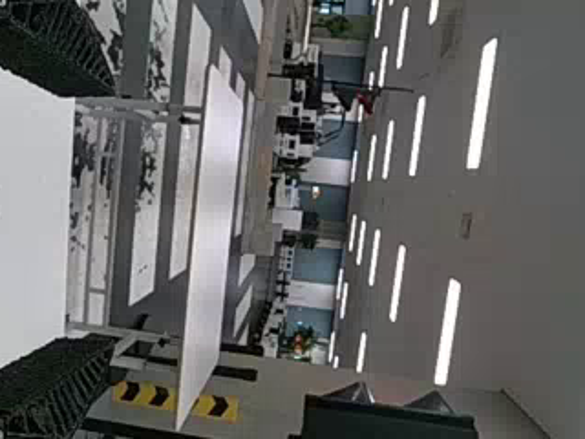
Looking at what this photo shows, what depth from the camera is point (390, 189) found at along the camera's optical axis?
7973mm

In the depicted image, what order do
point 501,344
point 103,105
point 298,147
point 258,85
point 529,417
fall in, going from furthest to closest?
point 298,147, point 258,85, point 501,344, point 529,417, point 103,105

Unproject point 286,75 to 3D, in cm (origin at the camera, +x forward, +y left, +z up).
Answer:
(705.1, 12.2, 256.2)

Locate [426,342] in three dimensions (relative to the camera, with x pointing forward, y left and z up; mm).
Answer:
(4906, -1616, -1494)

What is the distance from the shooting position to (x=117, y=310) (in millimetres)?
2294

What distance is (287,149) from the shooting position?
9.064 metres

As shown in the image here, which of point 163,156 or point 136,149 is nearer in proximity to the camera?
point 136,149

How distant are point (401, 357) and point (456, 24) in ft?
14.944

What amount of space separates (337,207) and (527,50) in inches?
381.00

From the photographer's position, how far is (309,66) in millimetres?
8238

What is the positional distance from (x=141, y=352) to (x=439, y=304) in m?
3.399

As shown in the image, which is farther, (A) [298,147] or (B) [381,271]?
(A) [298,147]

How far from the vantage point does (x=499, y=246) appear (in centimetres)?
344.1

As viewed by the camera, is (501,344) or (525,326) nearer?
(525,326)

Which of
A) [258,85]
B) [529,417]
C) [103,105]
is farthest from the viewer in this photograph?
[258,85]

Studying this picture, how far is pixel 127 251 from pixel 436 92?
4.965 m

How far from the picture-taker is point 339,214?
13.042m

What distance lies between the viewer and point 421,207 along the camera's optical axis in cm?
581.1

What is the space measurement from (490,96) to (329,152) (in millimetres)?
8672

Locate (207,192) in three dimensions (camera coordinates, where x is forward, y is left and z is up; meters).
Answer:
(1.322, 0.288, 0.090)

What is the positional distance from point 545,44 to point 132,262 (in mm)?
3409

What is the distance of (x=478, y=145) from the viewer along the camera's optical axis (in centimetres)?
408.2

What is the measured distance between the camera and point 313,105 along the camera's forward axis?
9721 mm
